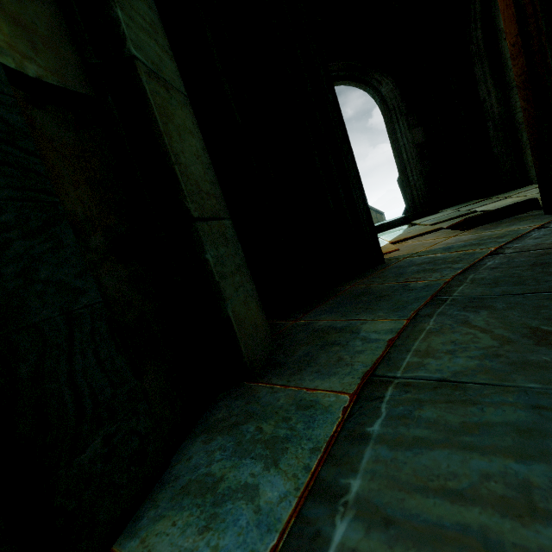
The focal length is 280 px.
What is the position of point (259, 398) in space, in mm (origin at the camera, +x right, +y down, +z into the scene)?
(-80, 578, 1308)

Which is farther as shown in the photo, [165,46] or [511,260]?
[511,260]

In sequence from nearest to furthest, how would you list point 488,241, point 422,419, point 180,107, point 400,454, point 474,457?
point 474,457, point 400,454, point 422,419, point 180,107, point 488,241

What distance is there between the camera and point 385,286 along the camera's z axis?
238cm

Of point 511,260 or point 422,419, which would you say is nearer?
point 422,419

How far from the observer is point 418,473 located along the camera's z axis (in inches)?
27.5

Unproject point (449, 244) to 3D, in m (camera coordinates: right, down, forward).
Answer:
(1.98, -0.36, 3.14)

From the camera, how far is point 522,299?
1379 millimetres

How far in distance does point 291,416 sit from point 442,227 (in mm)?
4320

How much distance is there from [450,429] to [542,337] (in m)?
0.61

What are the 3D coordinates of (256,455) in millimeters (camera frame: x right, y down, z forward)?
(-67, 618, 949)

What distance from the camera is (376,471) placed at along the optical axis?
0.75 m

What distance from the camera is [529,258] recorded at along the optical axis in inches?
74.7

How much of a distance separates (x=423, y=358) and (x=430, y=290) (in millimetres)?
920

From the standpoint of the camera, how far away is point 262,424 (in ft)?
3.62

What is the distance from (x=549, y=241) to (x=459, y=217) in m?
3.15

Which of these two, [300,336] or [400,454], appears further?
[300,336]

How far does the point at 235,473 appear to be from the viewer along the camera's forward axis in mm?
902

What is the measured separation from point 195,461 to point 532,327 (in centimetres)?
144

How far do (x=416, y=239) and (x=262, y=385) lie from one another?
3.82 metres

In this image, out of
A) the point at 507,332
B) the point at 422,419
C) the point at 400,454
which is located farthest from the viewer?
the point at 507,332

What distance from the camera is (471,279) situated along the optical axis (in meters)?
1.88

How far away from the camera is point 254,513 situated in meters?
0.74
